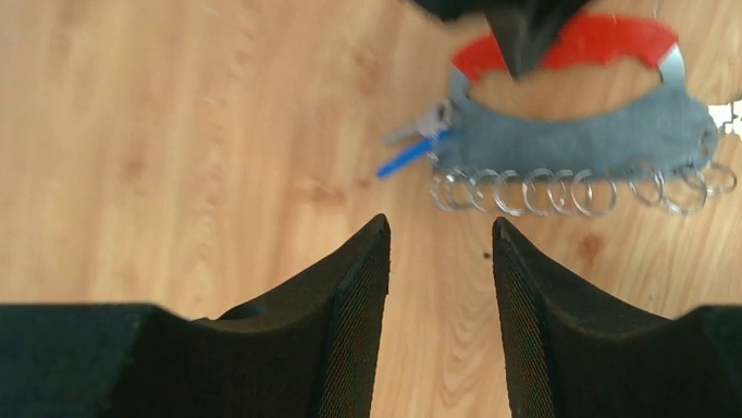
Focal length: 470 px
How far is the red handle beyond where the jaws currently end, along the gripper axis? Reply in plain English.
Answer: About 0.126 metres along the axis.
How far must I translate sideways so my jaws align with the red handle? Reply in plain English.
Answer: Should be 0.083 metres right.
